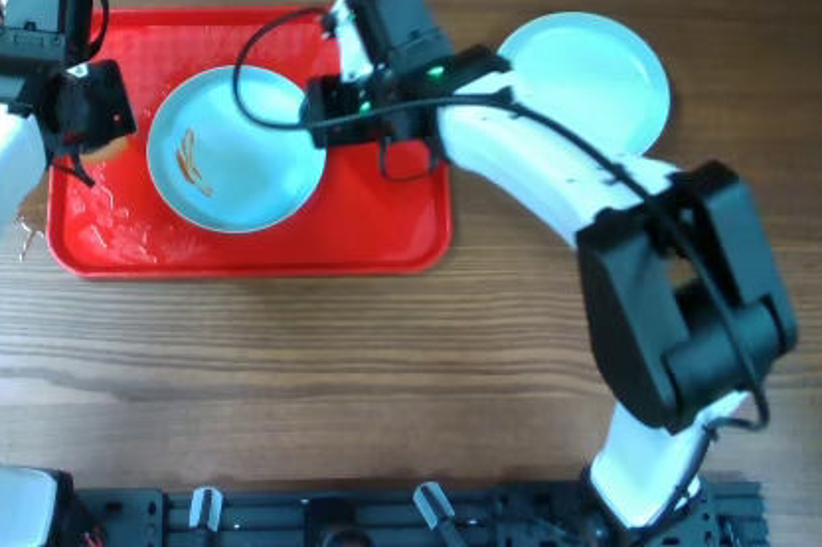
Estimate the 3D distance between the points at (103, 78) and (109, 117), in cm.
3.3
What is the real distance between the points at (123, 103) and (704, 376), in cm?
48.0
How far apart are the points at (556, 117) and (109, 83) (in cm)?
36.5
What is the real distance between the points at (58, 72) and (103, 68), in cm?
15.9
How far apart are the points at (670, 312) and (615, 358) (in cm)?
4.8
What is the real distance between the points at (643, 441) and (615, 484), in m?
0.10
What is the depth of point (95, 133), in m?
0.75
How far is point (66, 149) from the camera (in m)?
0.75
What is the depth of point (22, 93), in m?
0.55
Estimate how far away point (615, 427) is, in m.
0.62
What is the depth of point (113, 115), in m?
0.75
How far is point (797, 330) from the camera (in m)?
0.49
